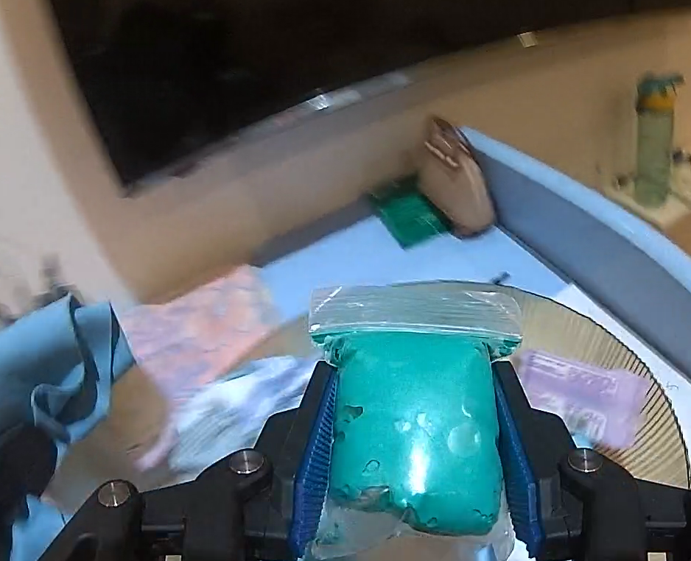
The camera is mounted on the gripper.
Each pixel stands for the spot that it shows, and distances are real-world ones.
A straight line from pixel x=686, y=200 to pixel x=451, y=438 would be 801 mm long.
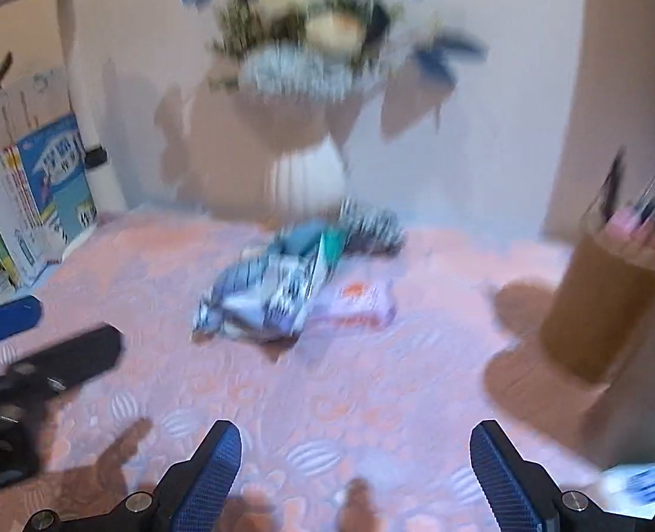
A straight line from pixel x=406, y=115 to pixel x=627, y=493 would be 407 mm long.
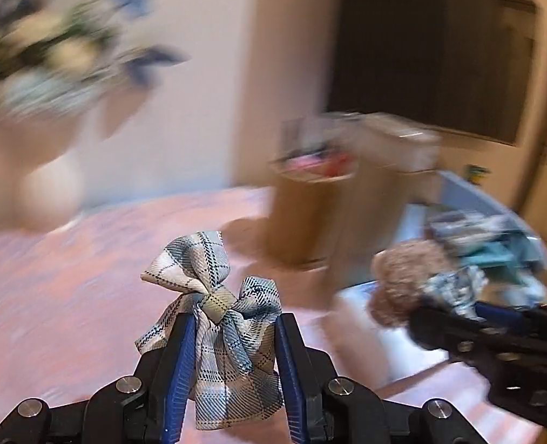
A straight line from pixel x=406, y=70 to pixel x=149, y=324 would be 561 mm long.
